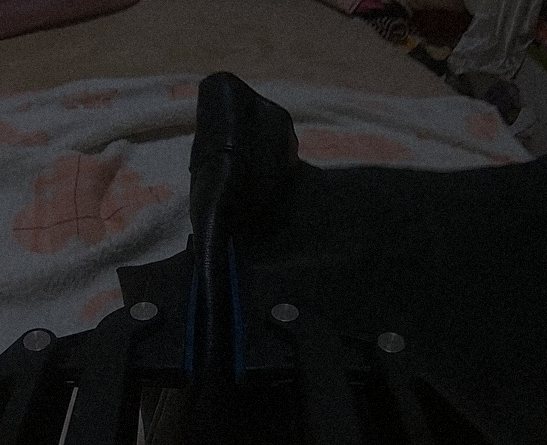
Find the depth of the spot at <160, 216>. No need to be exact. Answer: 25 centimeters
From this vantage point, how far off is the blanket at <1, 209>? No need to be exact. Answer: 21 centimeters
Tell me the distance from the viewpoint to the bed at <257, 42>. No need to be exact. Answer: 69 centimeters
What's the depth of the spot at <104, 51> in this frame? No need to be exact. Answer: 49 centimeters
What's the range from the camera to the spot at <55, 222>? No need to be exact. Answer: 22 centimeters
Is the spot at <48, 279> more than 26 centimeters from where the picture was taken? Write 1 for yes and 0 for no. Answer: 0
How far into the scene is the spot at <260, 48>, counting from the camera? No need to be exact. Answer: 66 centimeters
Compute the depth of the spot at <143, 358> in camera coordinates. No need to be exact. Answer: 7 centimeters
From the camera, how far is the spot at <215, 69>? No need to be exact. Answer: 52 centimeters
